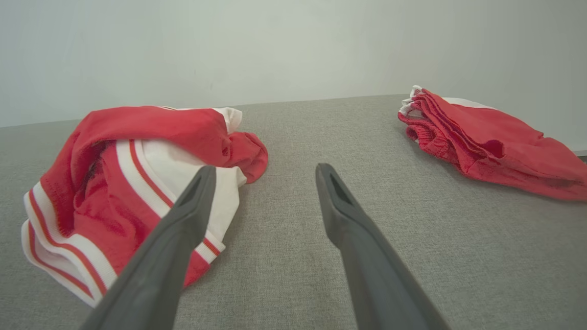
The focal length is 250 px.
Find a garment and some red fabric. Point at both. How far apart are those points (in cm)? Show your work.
Garment: at (137, 150), depth ≈ 17.6 cm
Red fabric: at (102, 211), depth ≈ 18.4 cm
Gap across the image ≈ 5.5 cm
Depth gap = 18.4 − 17.6 = 0.8 cm
Distance = √(gap across the image² + depth gap²) = √(5.5² + 0.8²) = 5.6 cm
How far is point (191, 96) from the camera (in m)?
0.63
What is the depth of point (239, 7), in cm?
53.5
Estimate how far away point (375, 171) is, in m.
0.27
